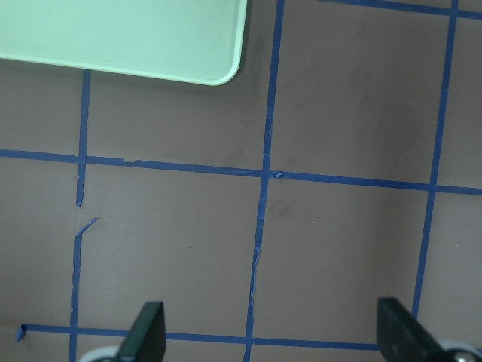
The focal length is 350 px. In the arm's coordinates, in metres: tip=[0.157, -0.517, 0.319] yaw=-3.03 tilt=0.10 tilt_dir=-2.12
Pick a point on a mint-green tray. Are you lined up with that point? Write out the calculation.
Mint-green tray: pixel (184, 41)
Spot straight below the gripper: (240, 218)
Gap right in the picture ≈ -0.066 m
Gap up in the picture ≈ 0.234 m
Picture right, in the arm's axes = (cos(yaw), sin(yaw)) = (cos(-3.03), sin(-3.03)) = (-0.994, -0.111)
Picture up, in the arm's axes = (-sin(yaw), cos(yaw)) = (0.111, -0.994)
Move = gap right · picture right + gap up · picture up = -0.066 · (-0.994, -0.111) + 0.234 · (0.111, -0.994) = (0.092, -0.225) m
Target = tip + move = (0.157, -0.517) + (0.092, -0.225) = (0.249, -0.742) m
Length of the move = √(0.092² + (-0.225)²) = 0.243 m
Lined up (within 0.02 m)? 0.243 ≥ 0.02, so no
